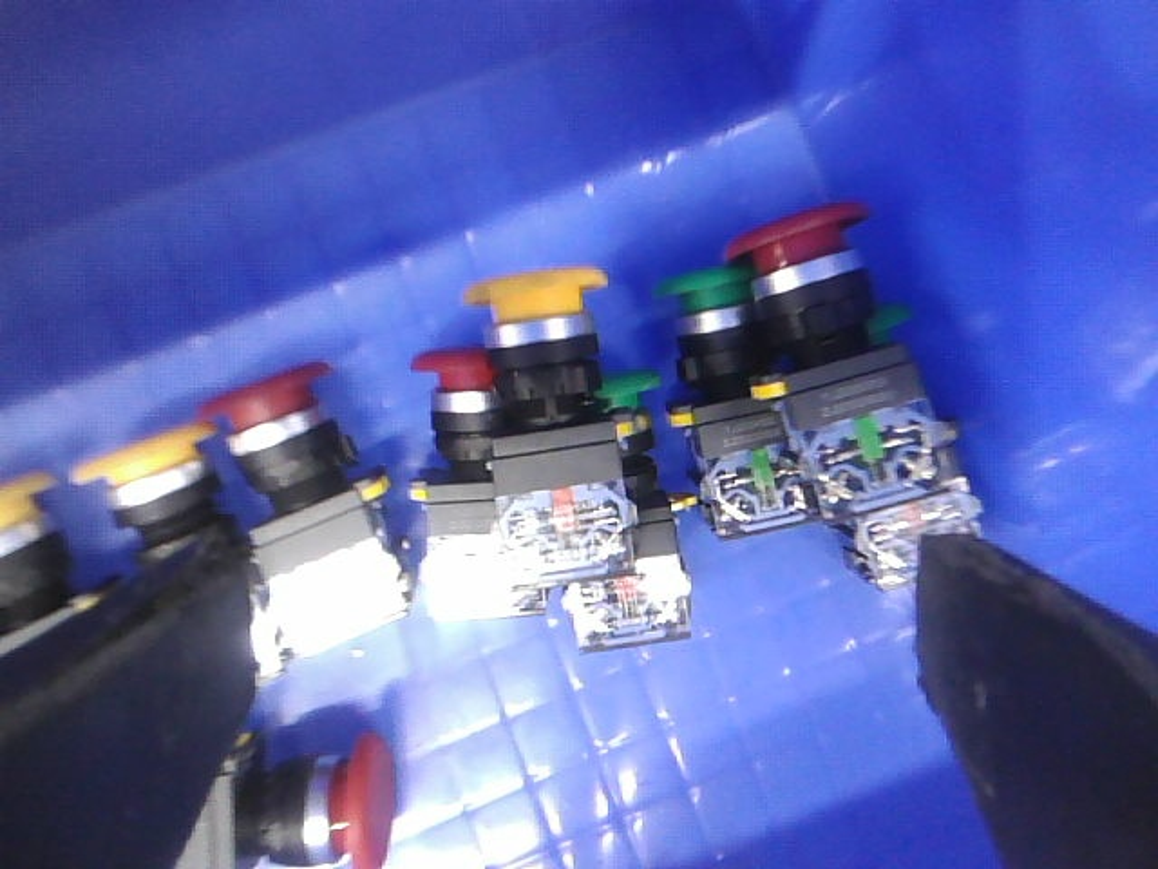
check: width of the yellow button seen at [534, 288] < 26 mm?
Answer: Yes.
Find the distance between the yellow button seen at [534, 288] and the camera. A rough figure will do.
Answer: Roughly 21 cm.
